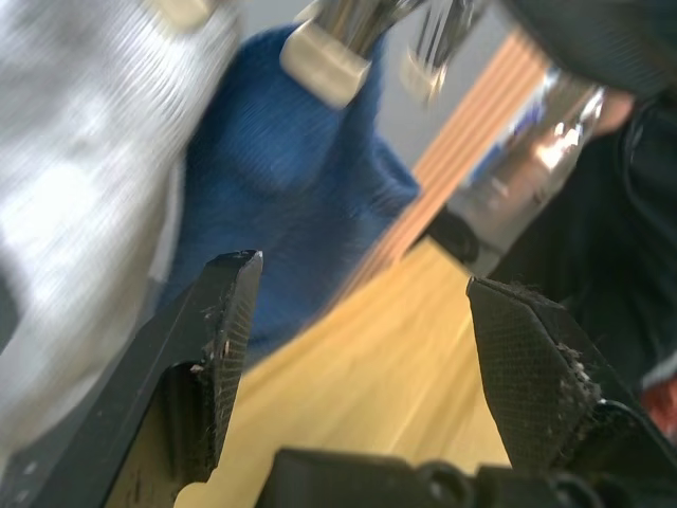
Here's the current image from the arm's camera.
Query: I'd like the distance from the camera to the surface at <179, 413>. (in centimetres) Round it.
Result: 6
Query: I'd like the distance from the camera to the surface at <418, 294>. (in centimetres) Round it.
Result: 38
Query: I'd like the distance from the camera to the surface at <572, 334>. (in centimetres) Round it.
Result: 7
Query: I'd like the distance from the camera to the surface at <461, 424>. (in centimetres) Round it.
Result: 30
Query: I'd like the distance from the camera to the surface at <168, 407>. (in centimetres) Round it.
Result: 6
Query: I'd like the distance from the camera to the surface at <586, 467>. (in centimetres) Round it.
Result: 6
